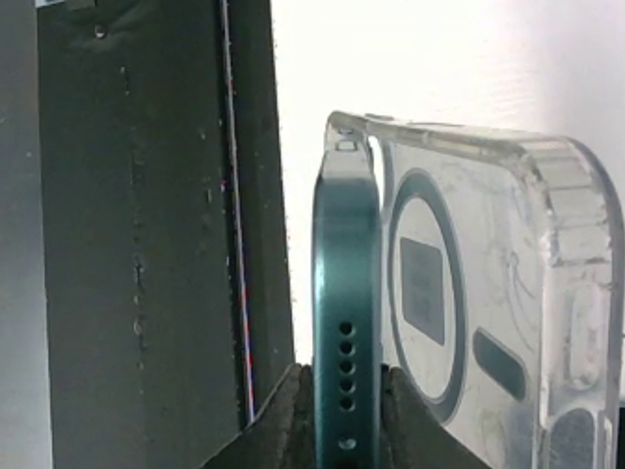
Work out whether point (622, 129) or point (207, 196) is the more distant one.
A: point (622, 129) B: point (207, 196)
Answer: B
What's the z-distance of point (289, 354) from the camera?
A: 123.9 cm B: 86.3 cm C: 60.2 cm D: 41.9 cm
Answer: D
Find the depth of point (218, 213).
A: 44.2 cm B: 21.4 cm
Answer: A
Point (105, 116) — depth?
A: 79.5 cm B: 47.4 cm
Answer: B
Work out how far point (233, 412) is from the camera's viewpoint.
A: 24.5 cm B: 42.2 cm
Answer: B
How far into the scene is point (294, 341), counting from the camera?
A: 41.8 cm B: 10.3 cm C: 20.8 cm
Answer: A
